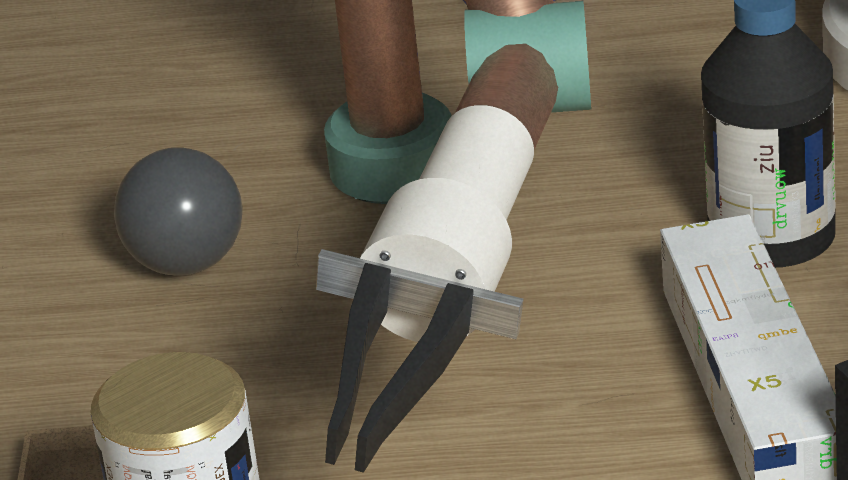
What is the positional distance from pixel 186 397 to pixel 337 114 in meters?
0.378

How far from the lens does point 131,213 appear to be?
1.492 m

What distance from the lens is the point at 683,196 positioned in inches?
60.84

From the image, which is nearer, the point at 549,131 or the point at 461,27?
the point at 549,131

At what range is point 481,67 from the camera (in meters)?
1.374

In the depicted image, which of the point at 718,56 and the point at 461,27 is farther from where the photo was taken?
the point at 461,27

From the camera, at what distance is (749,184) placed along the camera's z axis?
145.8cm

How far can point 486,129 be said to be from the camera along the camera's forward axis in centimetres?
132.2

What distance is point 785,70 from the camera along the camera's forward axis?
56.31 inches

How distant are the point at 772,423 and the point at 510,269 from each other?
231 millimetres

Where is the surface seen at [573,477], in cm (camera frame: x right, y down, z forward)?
(7.0, 11.1, 135.7)

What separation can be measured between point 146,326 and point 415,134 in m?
0.182

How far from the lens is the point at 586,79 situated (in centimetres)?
138.1

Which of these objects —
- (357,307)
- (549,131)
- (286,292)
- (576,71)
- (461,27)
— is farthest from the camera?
(461,27)

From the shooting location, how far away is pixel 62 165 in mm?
1630

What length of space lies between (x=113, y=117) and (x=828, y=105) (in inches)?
17.23

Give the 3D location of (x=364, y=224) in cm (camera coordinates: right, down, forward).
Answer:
(-3.2, -0.8, 155.2)
